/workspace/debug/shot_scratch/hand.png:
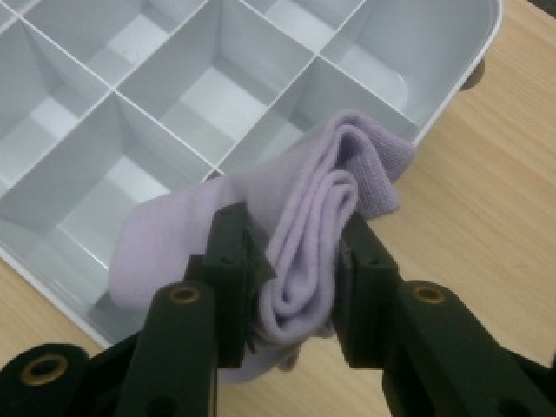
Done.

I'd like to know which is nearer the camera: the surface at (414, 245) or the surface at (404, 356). The surface at (404, 356)
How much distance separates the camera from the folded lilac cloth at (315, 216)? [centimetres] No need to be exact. 8 cm
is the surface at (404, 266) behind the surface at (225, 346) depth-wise Yes
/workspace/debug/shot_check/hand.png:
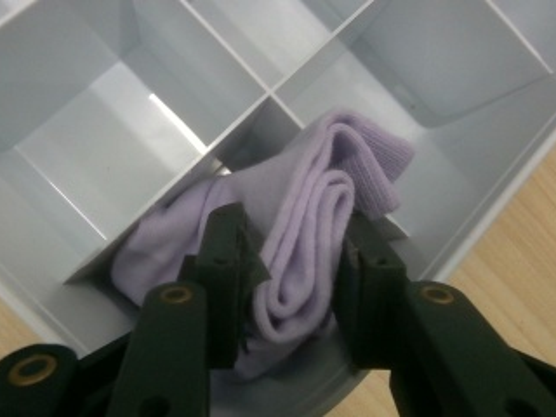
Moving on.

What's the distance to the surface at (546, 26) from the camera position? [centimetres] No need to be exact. 18 cm
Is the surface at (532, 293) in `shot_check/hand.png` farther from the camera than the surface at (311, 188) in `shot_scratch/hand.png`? Yes
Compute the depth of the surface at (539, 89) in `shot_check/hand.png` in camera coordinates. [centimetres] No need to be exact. 13 cm
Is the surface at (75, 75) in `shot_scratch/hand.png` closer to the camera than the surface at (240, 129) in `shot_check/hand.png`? No
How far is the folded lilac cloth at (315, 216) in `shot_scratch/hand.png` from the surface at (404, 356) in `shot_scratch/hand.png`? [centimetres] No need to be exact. 3 cm
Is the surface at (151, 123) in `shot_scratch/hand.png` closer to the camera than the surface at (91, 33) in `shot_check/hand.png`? No
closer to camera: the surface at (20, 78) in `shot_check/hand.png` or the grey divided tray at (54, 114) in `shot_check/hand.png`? The surface at (20, 78) in `shot_check/hand.png`
